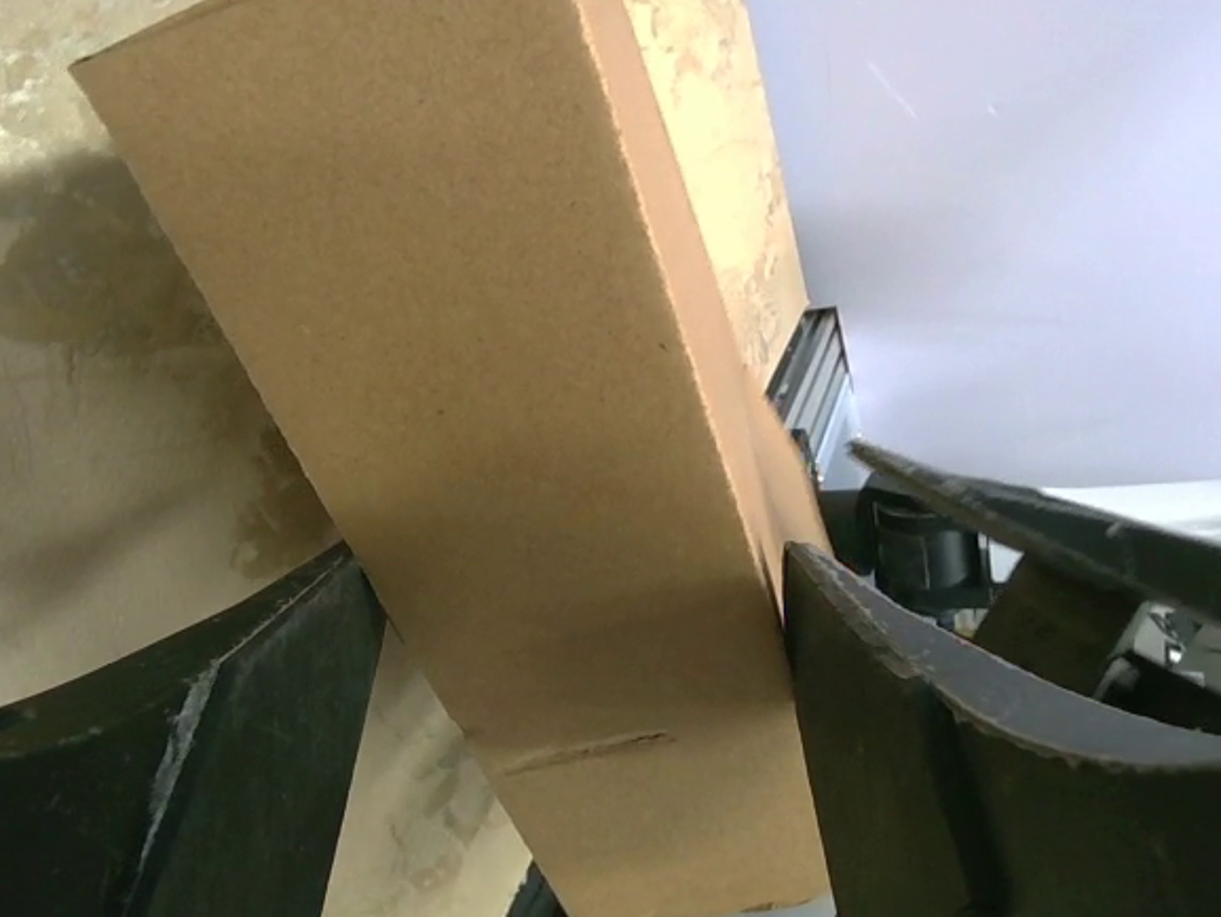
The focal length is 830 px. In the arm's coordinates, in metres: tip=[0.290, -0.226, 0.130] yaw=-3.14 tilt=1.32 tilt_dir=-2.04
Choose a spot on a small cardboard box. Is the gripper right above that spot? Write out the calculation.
Small cardboard box: pixel (396, 146)
Where the gripper would land: (177, 559)
Gap right in the image ≈ -0.062 m, after correcting for the viewing angle (in raw pixels, the point is right of the landing spot)
Gap up in the image ≈ 0.046 m
Image right, in the arm's axes = (cos(yaw), sin(yaw)) = (cos(-3.14), sin(-3.14)) = (-1.000, -0.002)
Image up, in the arm's axes = (-sin(yaw), cos(yaw)) = (0.002, -1.000)
Move = gap right × image right + gap up × image up = -0.062 × (-1.000, -0.002) + 0.046 × (0.002, -1.000) = (0.062, -0.046) m
Target = tip + move = (0.290, -0.226) + (0.062, -0.046) = (0.352, -0.272) m
Length of the move = √(0.062² + (-0.046)²) = 0.077 m
Lined up (within 0.02 m)? 0.077 ≥ 0.02, so no
